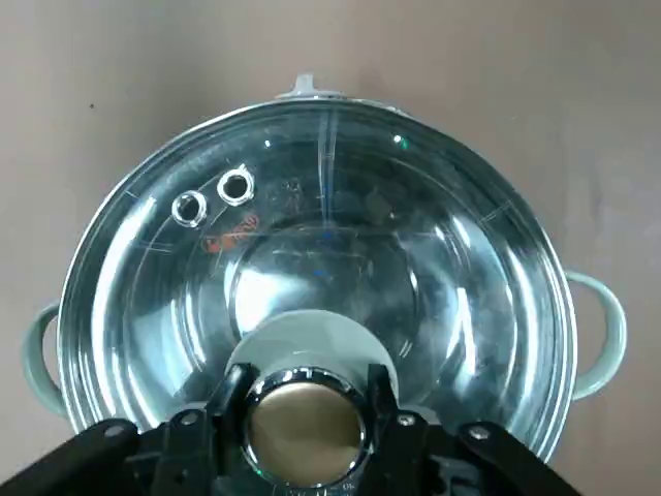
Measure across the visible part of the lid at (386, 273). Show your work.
Physical span ≈ 23.2 cm
Endpoints: (75, 255), (565, 284)
Span in the image = √((565 - 75)² + (284 - 255)²) = 491 px
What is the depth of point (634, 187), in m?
0.312
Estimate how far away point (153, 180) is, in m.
0.192
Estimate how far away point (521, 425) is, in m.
0.195
